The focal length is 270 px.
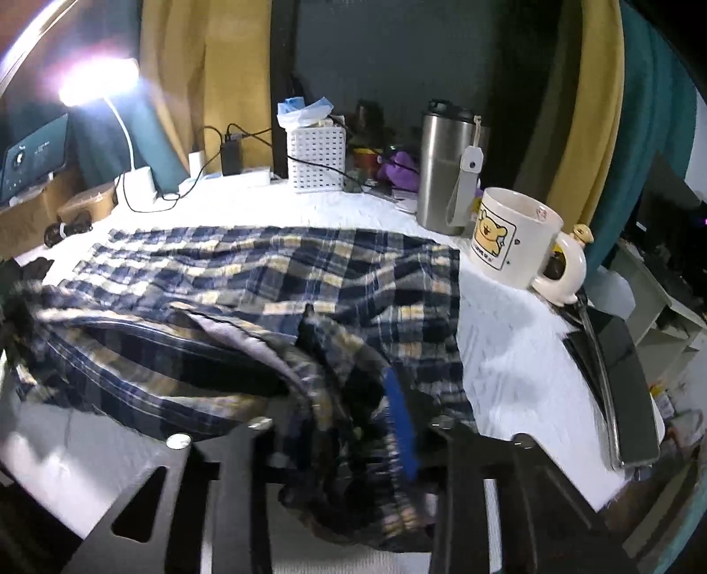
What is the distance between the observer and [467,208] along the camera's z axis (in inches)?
11.22

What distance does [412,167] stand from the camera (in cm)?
37.7

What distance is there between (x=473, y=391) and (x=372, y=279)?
11.4cm

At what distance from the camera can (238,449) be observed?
6.5 cm

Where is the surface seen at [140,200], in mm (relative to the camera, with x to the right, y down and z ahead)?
(-420, -211, 409)

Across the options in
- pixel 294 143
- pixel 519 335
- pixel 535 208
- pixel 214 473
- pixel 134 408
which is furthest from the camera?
pixel 294 143

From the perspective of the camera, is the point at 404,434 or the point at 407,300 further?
the point at 407,300

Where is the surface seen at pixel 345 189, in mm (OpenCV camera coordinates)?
(-5, -191, 428)

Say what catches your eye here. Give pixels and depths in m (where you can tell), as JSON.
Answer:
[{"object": "dark tablet", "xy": [619, 384]}, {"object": "lamp", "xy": [97, 84]}, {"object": "steel tumbler", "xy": [446, 168], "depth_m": 0.273}, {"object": "white basket", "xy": [316, 159], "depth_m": 0.389}, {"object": "bear mug", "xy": [513, 239], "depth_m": 0.228}]

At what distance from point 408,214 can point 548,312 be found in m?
0.229

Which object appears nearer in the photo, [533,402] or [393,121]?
[533,402]

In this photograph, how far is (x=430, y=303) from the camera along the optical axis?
0.599ft

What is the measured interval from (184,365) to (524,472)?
0.511 feet

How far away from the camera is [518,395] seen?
163 millimetres

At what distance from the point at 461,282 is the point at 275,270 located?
0.580 feet

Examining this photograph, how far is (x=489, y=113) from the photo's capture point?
0.442 m

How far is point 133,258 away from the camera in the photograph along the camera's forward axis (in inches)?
10.18

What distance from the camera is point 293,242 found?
9.63 inches
